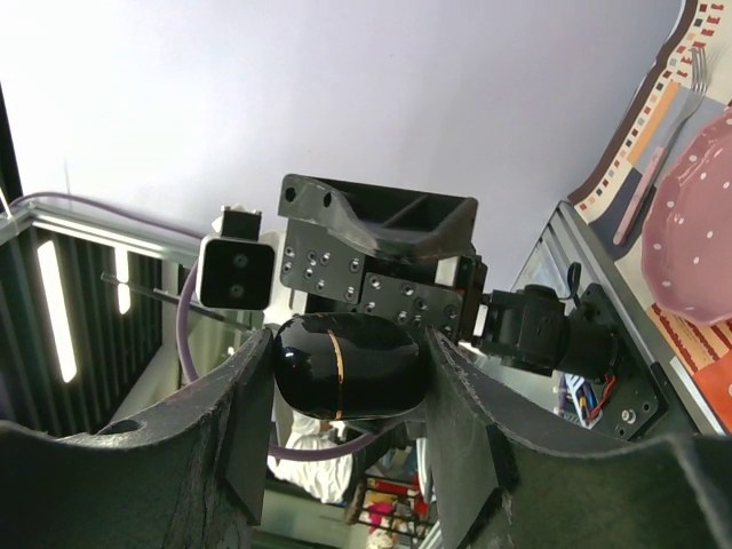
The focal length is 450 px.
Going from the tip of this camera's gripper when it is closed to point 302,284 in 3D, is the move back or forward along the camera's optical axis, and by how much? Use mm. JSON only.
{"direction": "forward", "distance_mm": 94}

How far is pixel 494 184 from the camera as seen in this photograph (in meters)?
0.710

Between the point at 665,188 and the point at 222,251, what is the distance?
0.442 metres

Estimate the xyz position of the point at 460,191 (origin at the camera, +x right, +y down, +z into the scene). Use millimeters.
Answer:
(153, -140, 724)

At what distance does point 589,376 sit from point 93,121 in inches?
32.55

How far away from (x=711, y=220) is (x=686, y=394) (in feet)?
0.509

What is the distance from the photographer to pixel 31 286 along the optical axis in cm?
266.4

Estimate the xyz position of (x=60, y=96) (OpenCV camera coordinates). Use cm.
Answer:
(-49.5, -29.4, 71.6)

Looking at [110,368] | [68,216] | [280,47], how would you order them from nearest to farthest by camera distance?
[280,47] < [68,216] < [110,368]

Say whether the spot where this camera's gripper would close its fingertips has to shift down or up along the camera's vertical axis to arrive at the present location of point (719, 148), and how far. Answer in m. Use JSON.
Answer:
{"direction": "up", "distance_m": 0.139}

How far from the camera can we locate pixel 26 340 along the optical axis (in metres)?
2.784

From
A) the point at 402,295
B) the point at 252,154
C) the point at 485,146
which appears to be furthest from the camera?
the point at 252,154

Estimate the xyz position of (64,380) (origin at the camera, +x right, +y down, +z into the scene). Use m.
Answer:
(-2.131, 0.723, 3.136)

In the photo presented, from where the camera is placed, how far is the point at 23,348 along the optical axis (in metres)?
2.801

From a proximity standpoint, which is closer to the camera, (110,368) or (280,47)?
(280,47)

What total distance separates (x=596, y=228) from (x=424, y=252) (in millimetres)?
539

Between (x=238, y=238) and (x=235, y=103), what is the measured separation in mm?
507

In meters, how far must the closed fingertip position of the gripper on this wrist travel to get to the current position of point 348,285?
0.083

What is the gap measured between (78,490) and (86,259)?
3.550m

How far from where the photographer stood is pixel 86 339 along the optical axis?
327.1 cm

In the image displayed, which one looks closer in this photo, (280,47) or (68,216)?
(280,47)

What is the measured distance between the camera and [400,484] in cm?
324.4

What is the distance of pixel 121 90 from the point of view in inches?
27.46

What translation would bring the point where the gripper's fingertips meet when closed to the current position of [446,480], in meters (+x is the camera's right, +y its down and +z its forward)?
(0.022, 0.025, -0.049)

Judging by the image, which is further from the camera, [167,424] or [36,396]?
[36,396]

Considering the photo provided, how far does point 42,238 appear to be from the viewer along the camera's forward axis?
2592 millimetres

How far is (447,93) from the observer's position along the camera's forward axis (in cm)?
64.1
